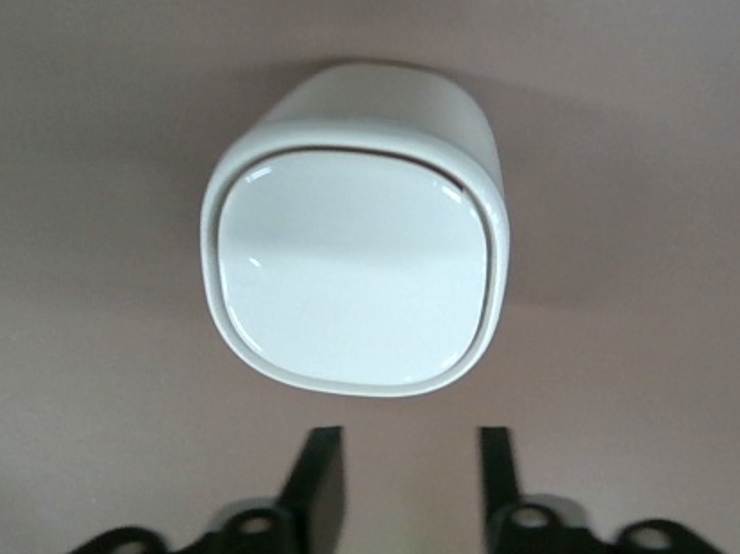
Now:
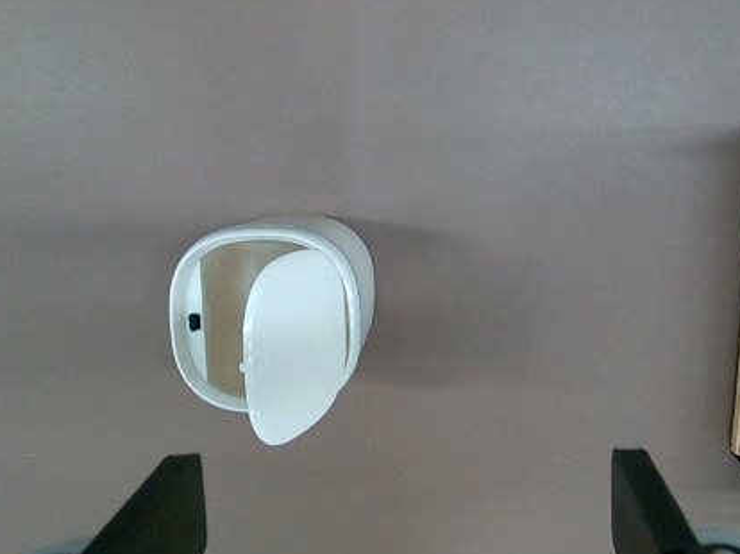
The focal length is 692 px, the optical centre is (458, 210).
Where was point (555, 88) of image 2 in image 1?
out of view
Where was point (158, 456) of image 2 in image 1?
[177, 350]
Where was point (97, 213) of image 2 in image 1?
[69, 23]
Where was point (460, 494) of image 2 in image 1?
[559, 424]
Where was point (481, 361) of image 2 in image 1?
[620, 284]
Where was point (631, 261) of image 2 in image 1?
out of view
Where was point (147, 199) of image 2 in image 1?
[148, 8]
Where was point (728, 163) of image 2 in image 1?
out of view
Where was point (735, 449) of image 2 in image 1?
out of view
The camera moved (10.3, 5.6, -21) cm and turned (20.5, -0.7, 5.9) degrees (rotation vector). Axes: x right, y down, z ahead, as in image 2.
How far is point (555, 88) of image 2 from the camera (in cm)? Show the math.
Same point in image 1: out of view, so can't triangulate
Estimated depth ≈ 59.0 cm
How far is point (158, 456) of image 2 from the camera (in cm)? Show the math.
Same point in image 1: (177, 350)
Lens distortion: small
Corrected for the turn = (177, 350) rotated by (-20.5, 0.7, -5.9) degrees = (174, 674)
Parallax in y = 674 - 456 = 218 px
Pixels from centre = 674 - 210 = 464 px
Depth = (focal length × move down - pixels from centre × move ahead) / parallax = (692 × 5.6 - 464 × (-21)) / 218 = (3875.2 - (-9744)) / 218 = 13619.2 / 218 = 62.5 cm
